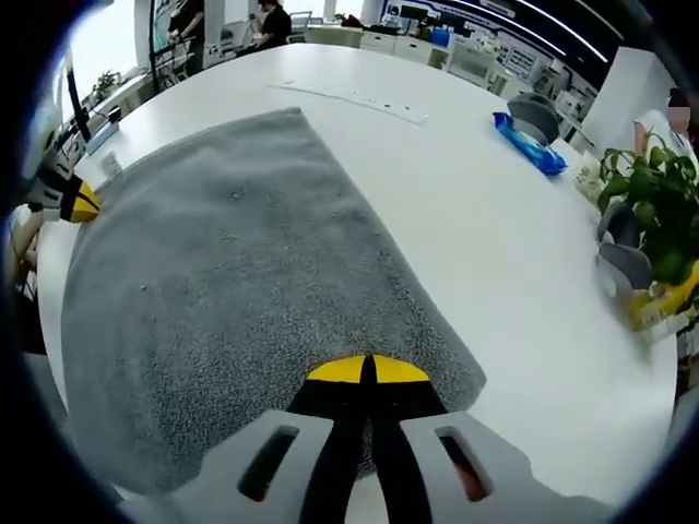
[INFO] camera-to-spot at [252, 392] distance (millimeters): 96
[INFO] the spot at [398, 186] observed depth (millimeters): 200
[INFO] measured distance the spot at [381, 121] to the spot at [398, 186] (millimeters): 131
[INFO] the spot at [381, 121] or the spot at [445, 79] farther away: spot at [445, 79]
